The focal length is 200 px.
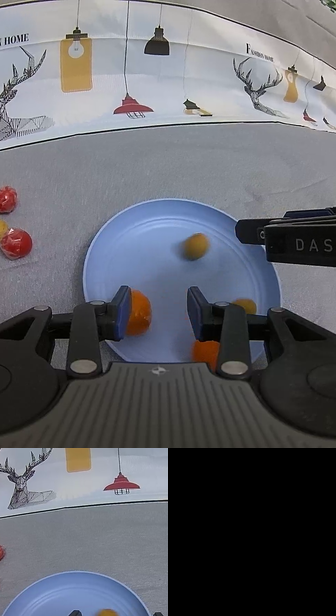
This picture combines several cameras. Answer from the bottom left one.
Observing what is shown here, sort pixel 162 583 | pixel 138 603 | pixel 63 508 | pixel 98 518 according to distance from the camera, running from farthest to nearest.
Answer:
pixel 63 508, pixel 98 518, pixel 162 583, pixel 138 603

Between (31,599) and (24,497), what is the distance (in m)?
0.307

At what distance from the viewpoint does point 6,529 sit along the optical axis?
422mm

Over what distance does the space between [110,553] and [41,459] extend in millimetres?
332

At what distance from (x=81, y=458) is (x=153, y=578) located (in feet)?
1.154

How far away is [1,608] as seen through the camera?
0.923 ft

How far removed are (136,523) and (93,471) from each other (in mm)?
198

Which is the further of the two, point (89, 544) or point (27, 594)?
point (89, 544)

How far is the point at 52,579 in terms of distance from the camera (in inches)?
10.83

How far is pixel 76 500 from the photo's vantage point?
45.3 centimetres

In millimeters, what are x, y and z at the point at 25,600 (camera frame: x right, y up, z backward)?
(-84, -91, -264)

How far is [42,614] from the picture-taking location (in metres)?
0.257

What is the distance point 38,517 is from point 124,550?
206mm

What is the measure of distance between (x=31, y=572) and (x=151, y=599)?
19.2 centimetres

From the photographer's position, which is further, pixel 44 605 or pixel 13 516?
pixel 13 516

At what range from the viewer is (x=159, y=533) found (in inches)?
13.13

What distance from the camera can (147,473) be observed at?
1.530ft

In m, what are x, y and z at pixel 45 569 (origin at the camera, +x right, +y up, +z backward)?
(-0.064, -0.058, -0.323)

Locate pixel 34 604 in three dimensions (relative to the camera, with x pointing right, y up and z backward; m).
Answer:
(-0.072, -0.097, -0.266)

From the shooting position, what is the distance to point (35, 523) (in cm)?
41.7

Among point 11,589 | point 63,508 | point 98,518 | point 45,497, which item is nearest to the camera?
point 11,589

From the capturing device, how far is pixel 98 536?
0.355 metres

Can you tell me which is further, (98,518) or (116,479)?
(116,479)
